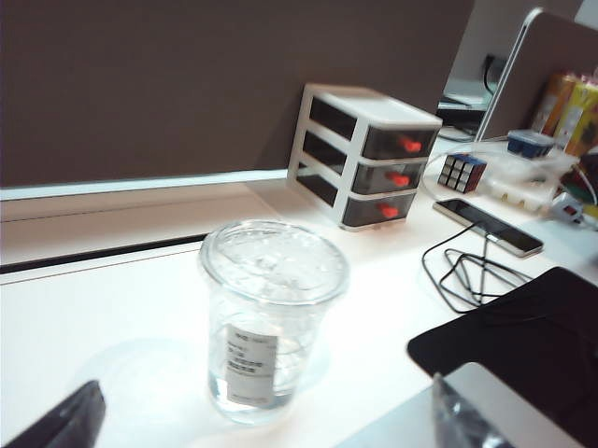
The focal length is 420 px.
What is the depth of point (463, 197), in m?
0.788
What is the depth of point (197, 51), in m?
0.499
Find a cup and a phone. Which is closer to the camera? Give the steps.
Cup: at (272, 318), depth ≈ 23.9 cm
Phone: at (486, 227), depth ≈ 66.3 cm
Comparison: 23.9 < 66.3
Closer to the camera: cup
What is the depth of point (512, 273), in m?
0.563
